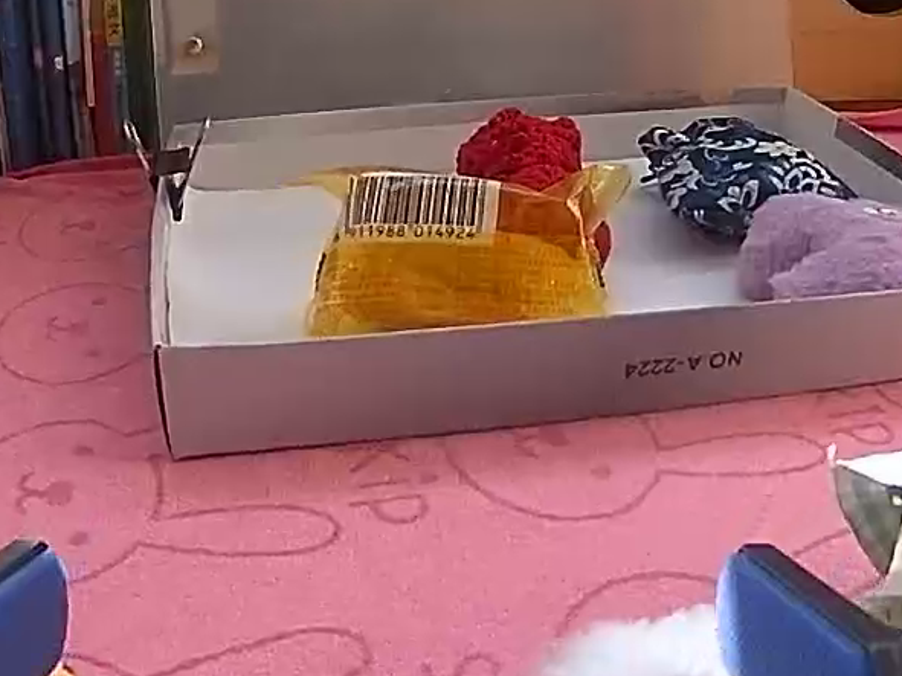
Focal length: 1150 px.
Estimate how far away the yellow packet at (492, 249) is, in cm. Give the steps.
Real size ≈ 8.4 cm
Opposite edges: (322, 254), (596, 246)
Apparent size = √((596 − 322)² + (254 − 246)²) = 274 px
Depth = focal length × real size / apparent size = 1150 × 8.4 / 274 = 35.3 cm
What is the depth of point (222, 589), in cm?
26.6
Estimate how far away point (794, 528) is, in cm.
28.0
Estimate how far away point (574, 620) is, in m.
0.253
